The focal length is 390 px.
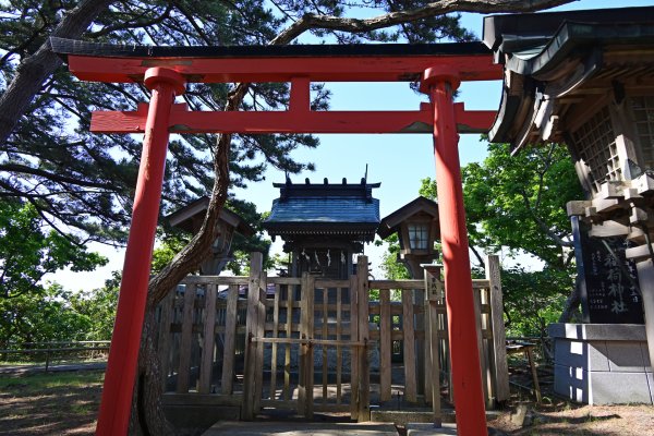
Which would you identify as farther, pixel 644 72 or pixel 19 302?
pixel 19 302

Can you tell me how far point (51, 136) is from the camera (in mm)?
9141

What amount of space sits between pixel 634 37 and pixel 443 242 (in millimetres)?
1966

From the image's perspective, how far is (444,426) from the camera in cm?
505

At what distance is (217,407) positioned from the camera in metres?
5.61

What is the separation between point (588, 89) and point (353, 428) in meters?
4.42

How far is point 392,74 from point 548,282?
11513 millimetres

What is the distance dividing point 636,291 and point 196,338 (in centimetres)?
800

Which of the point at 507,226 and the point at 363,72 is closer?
the point at 363,72

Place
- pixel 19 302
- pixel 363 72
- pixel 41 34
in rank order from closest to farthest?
pixel 363 72 → pixel 41 34 → pixel 19 302

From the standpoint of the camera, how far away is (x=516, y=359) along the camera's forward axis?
13.1 metres

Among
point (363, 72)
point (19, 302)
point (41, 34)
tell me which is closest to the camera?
point (363, 72)

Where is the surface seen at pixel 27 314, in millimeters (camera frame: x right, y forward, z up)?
(-14665, 18875, -4728)

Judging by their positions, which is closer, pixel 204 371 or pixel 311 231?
pixel 204 371

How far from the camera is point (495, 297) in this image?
5.91 m

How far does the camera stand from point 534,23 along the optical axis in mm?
3396

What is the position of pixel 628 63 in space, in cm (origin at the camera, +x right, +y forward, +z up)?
(216, 276, 110)

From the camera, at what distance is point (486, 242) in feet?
53.4

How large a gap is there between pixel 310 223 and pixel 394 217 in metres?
3.46

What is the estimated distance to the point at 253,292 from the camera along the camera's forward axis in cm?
603

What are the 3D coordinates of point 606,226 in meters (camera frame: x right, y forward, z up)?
(2.40, 3.30, -0.07)

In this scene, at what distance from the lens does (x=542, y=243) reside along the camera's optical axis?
14.1 meters

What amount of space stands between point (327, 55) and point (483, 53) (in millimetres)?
1607
